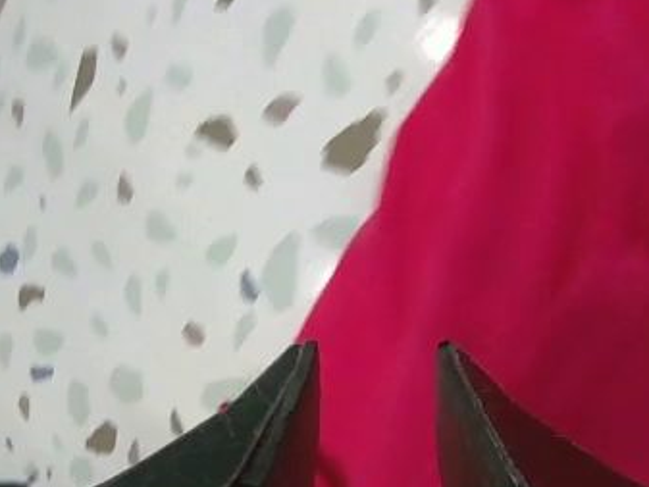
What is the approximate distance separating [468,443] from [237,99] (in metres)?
0.196

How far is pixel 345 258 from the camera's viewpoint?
234 millimetres

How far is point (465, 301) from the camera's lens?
0.205m

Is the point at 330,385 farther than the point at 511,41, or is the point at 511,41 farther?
the point at 330,385

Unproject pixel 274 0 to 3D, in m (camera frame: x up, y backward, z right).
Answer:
(0.082, -0.261, -0.017)

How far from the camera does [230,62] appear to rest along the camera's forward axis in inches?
10.72

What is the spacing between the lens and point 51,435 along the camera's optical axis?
32.9 cm

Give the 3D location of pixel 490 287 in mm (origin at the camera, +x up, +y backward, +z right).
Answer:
(-12, -200, 44)

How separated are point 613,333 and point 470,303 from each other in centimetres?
3.9

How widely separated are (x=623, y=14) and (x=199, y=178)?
0.518 feet

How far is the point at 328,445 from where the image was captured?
0.756ft

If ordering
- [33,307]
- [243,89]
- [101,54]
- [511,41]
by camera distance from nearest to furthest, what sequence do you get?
[511,41], [243,89], [101,54], [33,307]

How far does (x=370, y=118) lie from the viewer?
23.8 cm

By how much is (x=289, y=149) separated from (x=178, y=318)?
79 millimetres

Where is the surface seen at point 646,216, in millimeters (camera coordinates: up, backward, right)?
(6, -176, 77)

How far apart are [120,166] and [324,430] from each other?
139mm

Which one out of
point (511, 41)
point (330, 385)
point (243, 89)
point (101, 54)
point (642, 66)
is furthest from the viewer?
point (101, 54)

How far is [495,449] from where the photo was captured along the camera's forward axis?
0.293 feet

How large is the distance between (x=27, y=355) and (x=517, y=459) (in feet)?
0.970

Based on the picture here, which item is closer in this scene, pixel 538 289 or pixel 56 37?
pixel 538 289

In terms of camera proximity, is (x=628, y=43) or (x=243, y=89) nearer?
(x=628, y=43)

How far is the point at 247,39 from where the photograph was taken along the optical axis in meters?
0.268

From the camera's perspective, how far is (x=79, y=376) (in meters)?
0.318
